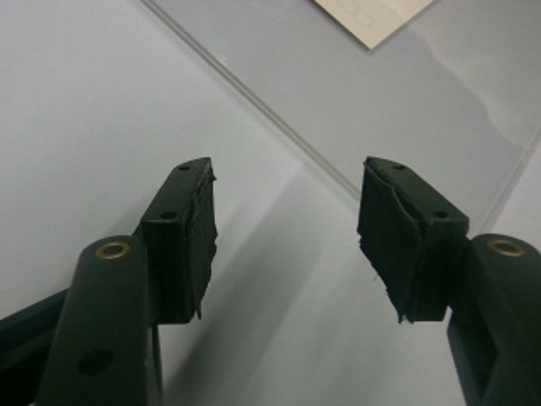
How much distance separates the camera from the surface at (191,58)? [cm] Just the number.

14.7

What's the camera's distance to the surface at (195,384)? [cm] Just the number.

9.9

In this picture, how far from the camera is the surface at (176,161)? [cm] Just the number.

12.6

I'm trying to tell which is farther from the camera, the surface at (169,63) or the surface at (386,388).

surface at (169,63)

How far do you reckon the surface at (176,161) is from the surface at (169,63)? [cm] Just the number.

4.4

